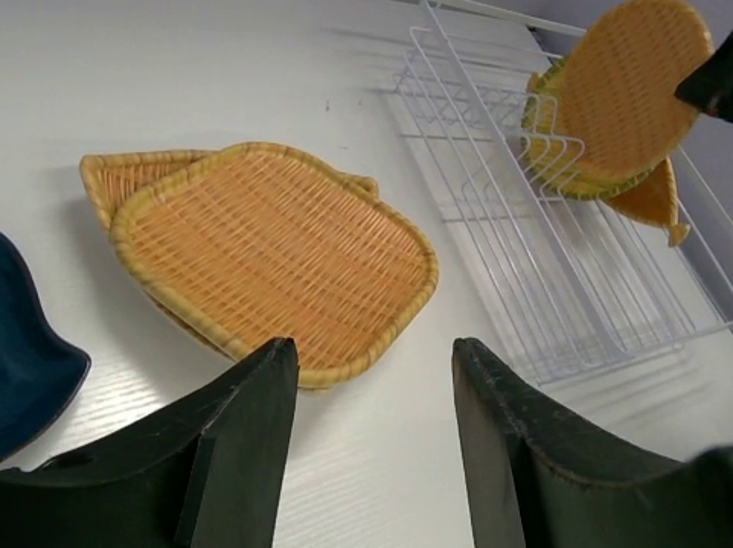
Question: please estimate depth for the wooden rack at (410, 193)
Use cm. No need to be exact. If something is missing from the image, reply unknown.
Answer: unknown

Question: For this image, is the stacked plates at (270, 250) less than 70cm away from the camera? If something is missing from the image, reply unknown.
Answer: Yes.

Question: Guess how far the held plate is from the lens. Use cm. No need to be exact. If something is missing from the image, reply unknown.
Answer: About 60cm.

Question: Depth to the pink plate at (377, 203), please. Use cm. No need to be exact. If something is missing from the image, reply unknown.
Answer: unknown

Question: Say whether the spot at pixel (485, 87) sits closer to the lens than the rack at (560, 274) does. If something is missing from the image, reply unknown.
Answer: No.

